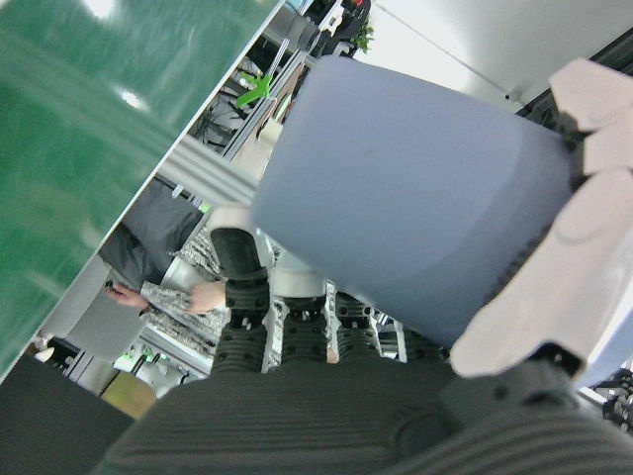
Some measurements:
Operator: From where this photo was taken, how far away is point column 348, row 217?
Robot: That's 4.0 inches.
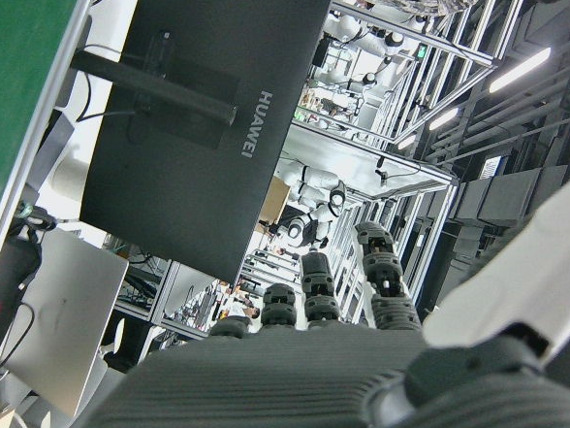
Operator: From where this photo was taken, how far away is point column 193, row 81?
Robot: That's 28.3 inches.
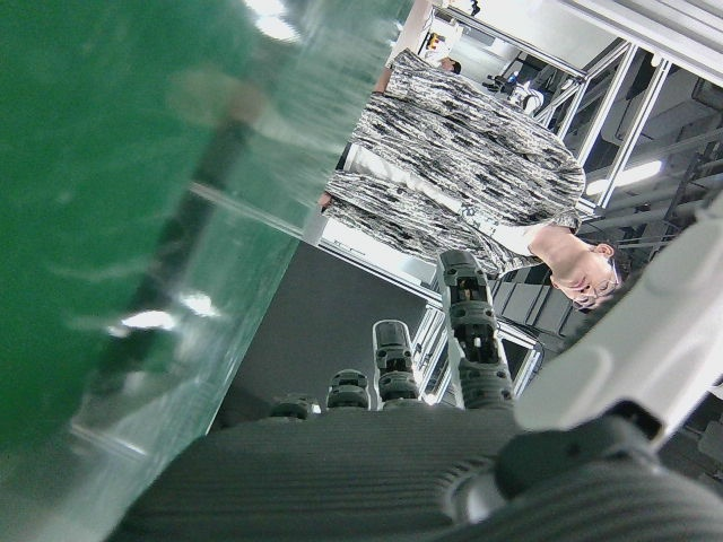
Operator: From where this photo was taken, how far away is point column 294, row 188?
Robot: That's 7.6 inches.
